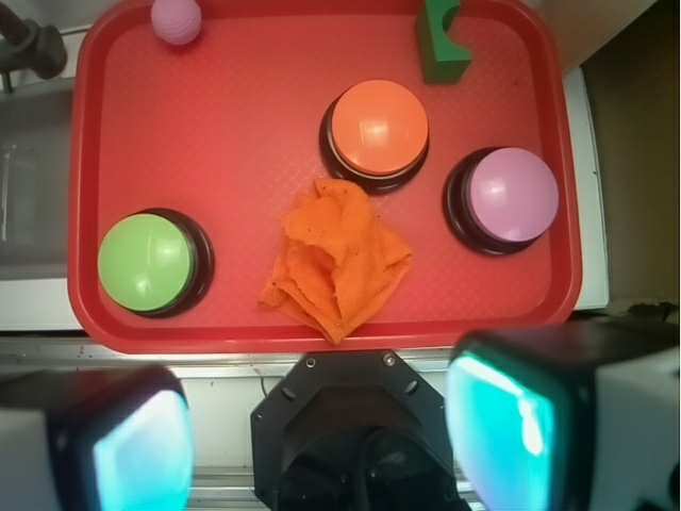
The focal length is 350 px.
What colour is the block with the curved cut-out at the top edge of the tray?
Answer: Green
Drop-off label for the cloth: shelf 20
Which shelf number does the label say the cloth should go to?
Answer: Shelf 20
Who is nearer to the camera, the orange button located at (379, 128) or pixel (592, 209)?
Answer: the orange button located at (379, 128)
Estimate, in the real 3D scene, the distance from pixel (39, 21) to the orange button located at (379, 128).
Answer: 32.7 cm
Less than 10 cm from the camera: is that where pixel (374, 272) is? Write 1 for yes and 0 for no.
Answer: 0
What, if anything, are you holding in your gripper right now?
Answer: The gripper isn't holding anything.
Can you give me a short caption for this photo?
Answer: Round buttons and a crumpled cloth on a tray
